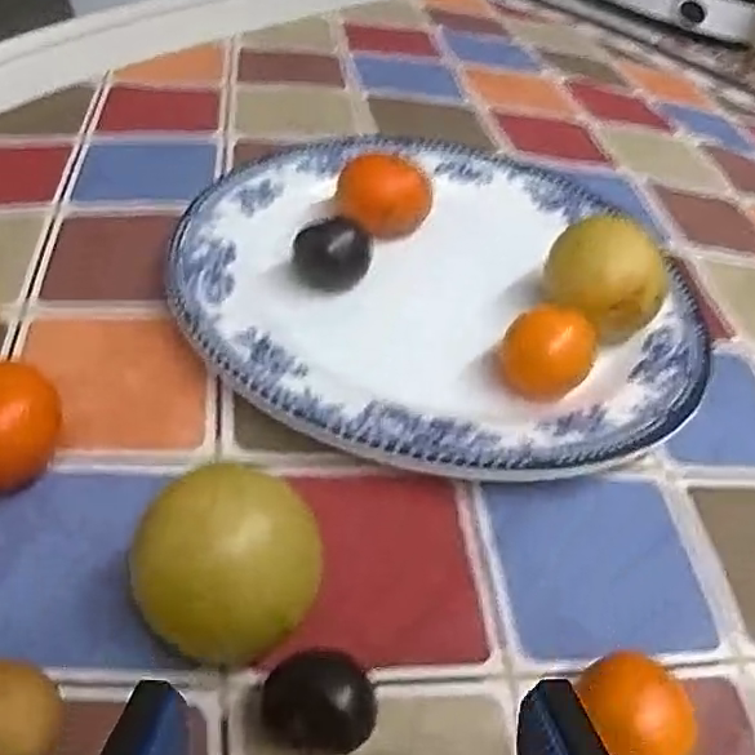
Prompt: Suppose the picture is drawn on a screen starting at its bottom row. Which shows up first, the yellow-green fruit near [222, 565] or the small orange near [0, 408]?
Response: The yellow-green fruit

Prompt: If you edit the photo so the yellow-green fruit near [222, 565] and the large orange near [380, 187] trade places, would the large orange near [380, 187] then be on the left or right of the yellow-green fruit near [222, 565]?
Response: Left

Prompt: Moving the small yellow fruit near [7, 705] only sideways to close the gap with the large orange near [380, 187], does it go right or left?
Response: Right

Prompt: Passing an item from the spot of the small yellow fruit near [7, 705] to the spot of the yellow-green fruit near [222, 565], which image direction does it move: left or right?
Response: Right

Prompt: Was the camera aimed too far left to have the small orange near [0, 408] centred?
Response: No

